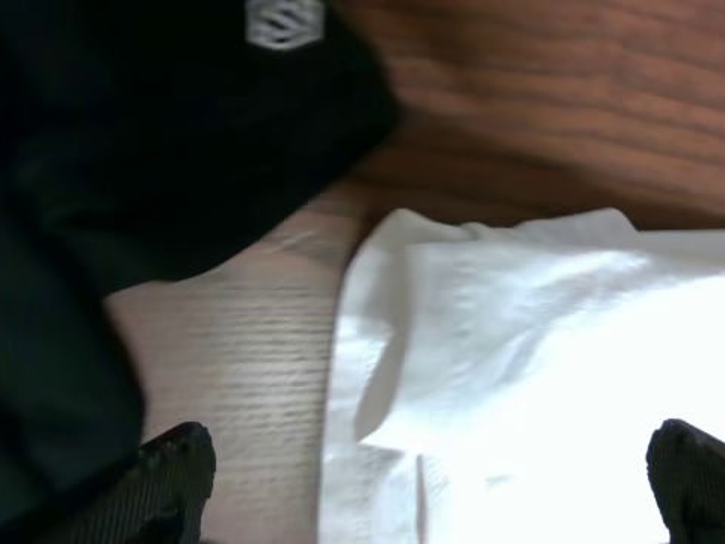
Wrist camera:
1. For someone behind the camera facing the same way, is the cloth seen at [544, 331] on their right-hand side?
A: yes
B: no
A
2. To get the black garment seen at [148, 135] more centred, should the arm rotate the camera a bit left?
A: no
B: yes
B
3. Which half of the picture would contain the part of the cloth seen at [544, 331], left or right, after a flip that keeps the left and right edges where they are?
A: left
B: right
B
